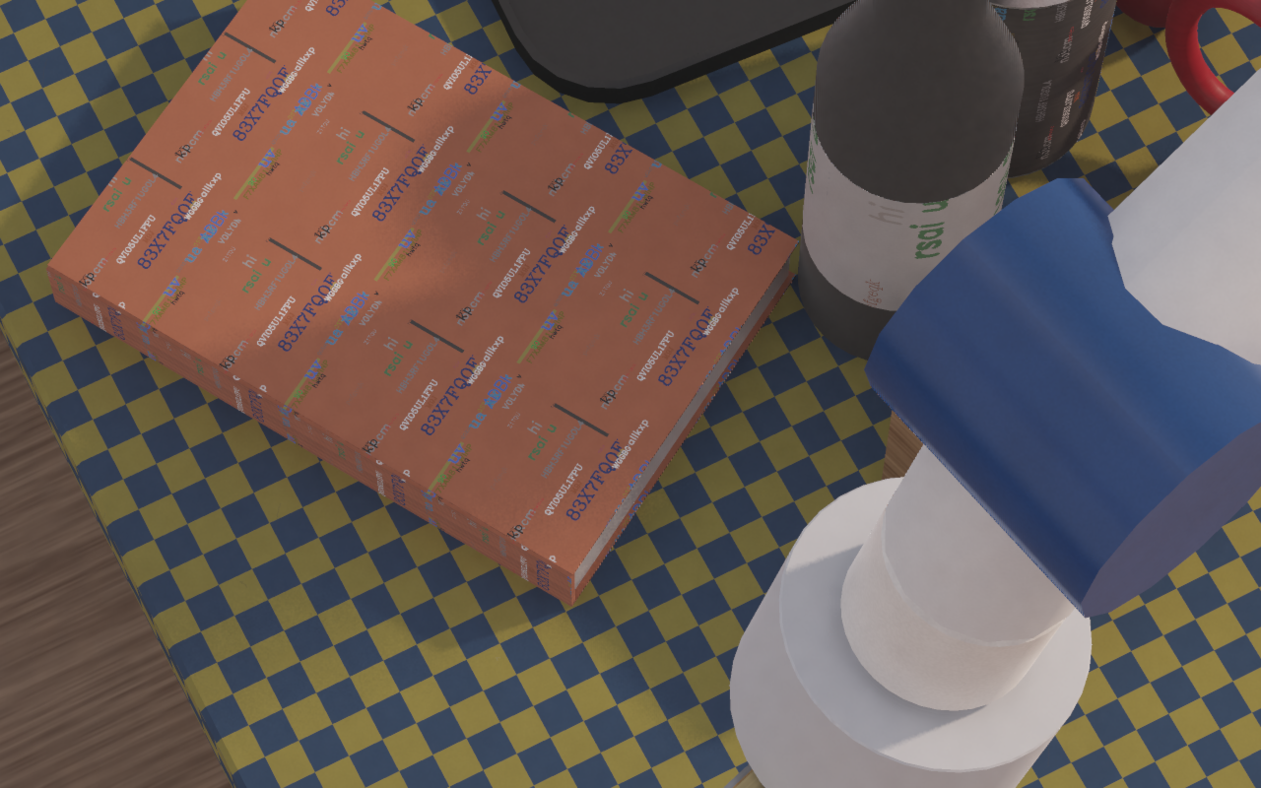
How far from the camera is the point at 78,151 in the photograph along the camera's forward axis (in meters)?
1.393

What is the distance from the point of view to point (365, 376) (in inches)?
52.51

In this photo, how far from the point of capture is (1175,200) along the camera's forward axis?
0.855 metres

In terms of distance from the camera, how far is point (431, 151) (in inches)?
53.74

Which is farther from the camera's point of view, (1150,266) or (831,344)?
(831,344)

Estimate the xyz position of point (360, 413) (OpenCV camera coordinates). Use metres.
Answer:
(-0.083, 0.006, 1.329)

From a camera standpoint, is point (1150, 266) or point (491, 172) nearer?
point (1150, 266)

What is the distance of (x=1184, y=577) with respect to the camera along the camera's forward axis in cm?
133.6

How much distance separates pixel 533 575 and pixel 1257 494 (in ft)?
0.744

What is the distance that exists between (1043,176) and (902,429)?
0.136 meters

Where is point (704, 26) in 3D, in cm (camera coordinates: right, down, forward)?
(2.4, -12.0, 140.9)

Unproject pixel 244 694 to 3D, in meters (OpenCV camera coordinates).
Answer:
(-0.117, 0.092, 1.319)

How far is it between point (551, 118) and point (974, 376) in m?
0.535

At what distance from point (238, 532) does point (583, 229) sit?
0.469 feet

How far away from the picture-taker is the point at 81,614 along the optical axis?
197.8 cm

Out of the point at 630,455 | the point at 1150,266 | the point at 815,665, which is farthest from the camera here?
the point at 630,455

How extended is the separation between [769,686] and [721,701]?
1.147 feet

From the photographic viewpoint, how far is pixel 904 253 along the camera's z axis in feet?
4.232

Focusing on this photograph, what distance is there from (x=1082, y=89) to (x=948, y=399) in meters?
0.512

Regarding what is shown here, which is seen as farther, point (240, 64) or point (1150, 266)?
point (240, 64)

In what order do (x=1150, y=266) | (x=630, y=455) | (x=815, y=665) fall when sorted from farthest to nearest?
(x=630, y=455) > (x=815, y=665) > (x=1150, y=266)

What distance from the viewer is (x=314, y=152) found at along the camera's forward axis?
1365 millimetres

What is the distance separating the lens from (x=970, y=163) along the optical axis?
124.3cm
